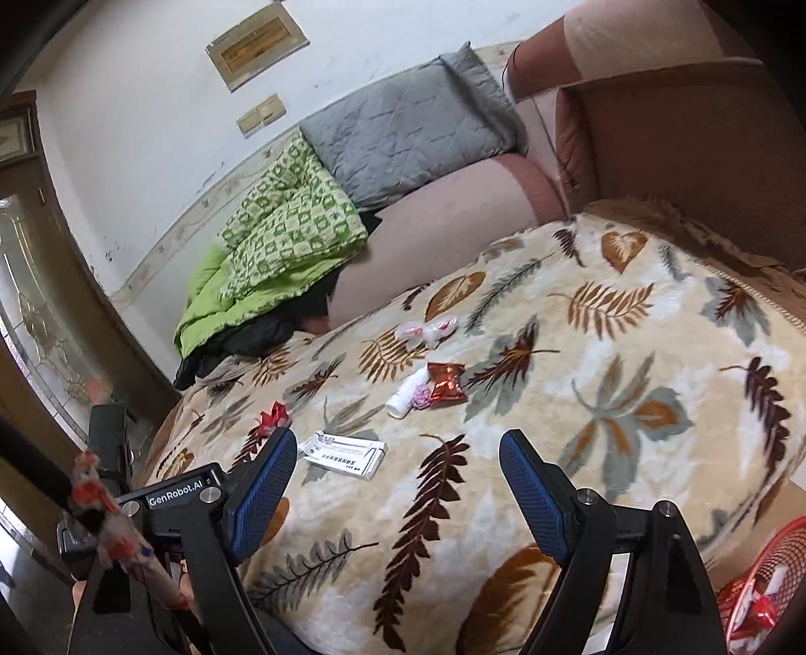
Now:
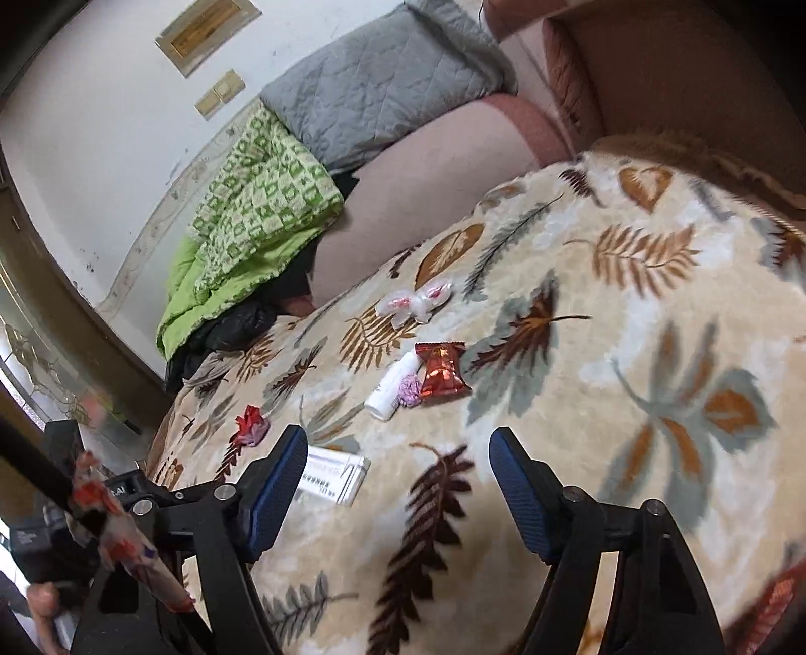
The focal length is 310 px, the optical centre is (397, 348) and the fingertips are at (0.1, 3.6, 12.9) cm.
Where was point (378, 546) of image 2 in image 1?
[394, 506]
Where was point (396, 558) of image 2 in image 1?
[409, 513]
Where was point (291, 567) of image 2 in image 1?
[317, 528]
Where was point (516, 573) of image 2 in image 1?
[501, 514]
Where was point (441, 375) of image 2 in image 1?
[446, 386]
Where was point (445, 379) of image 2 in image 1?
[449, 388]
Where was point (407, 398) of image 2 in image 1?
[419, 402]
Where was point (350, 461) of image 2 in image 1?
[372, 445]
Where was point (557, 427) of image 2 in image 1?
[529, 422]
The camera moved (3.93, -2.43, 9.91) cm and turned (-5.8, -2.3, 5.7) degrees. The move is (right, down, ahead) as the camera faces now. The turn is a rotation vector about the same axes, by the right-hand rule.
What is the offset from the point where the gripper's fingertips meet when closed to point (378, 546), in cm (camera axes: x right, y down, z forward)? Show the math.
Match in image 1: (394, 506)
Lens distortion: too large to triangulate
Estimated depth ≈ 20.7 cm
Right of the camera ≈ -1.5 cm
Down from the camera ≈ 15.5 cm
From the fingertips = (right, down, depth) − fingertips = (-1.5, 15.5, 20.7) − (0.1, 3.6, 12.9) = (-1.6, 11.9, 7.8) cm
Would the fingertips close on that exact spot? no
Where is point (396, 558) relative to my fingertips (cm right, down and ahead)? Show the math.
Match in image 1: (409, 513)
Lens distortion: too large to triangulate
Estimated depth ≈ 19.1 cm
Right of the camera ≈ -0.1 cm
Down from the camera ≈ 15.5 cm
From the fingertips = (right, down, depth) − fingertips = (-0.1, 15.5, 19.1) − (0.1, 3.6, 12.9) = (-0.2, 11.9, 6.2) cm
Would the fingertips close on that exact spot? no
